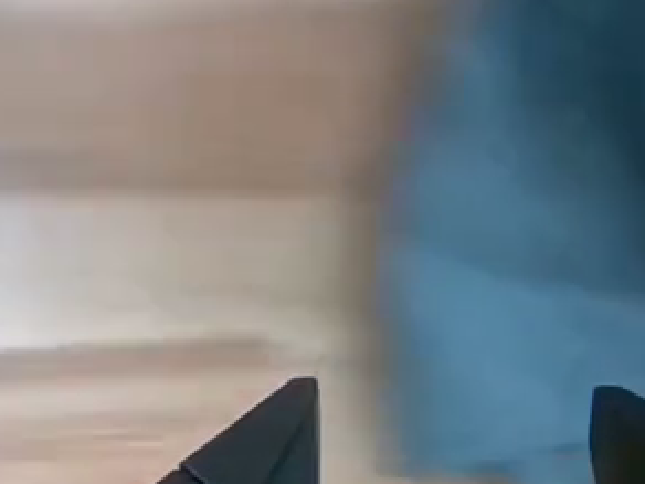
Q: How far from the camera would you say the spot at (199, 370) is in inches? Leave out the unit.
A: 6.7
Q: Out of the spot at (621, 469) and the spot at (93, 348), which is closer in?
A: spot at (621, 469)
Q: Give me the range from the camera to the spot at (480, 171). Give it in inches. Leave out the unit.
A: 6.4
